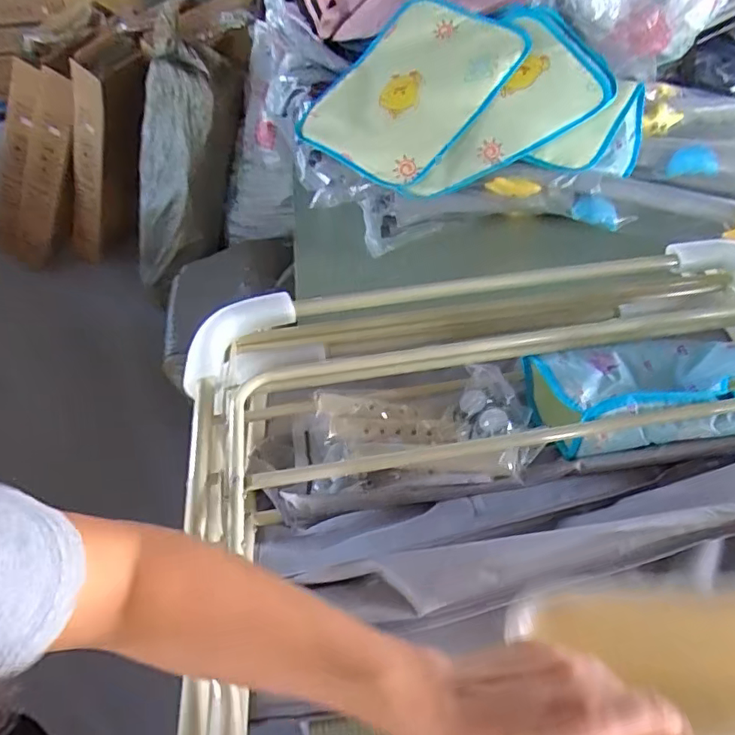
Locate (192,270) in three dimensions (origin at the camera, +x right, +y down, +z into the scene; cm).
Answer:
(-57.5, -31.6, 189.8)

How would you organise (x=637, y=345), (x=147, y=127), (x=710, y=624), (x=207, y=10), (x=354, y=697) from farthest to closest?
(x=207, y=10) > (x=147, y=127) > (x=637, y=345) > (x=710, y=624) > (x=354, y=697)

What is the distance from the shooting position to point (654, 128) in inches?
39.86

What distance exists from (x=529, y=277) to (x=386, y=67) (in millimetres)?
640

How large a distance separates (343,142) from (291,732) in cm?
113.2

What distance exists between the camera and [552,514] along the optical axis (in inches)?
20.70

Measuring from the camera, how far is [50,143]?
185.0 centimetres

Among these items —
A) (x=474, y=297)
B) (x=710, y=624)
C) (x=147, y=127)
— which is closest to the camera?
(x=710, y=624)

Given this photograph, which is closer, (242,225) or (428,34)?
(428,34)

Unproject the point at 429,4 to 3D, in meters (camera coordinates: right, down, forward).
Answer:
(0.122, -0.696, 1.097)

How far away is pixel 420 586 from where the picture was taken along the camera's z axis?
453 mm

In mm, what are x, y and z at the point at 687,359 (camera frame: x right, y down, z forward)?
(368, -8, 618)

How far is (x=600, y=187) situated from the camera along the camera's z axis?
956mm

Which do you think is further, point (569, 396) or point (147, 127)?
point (147, 127)

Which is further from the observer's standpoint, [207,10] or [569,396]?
[207,10]

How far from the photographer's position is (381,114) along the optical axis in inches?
41.12

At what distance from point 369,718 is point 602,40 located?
119.7 centimetres

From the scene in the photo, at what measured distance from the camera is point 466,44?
1.04m

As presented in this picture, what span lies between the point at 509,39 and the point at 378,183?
0.35m

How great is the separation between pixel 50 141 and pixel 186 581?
1.97m

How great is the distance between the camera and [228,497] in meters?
0.51

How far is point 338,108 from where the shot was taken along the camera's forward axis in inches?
42.53

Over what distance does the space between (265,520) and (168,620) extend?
0.25 m
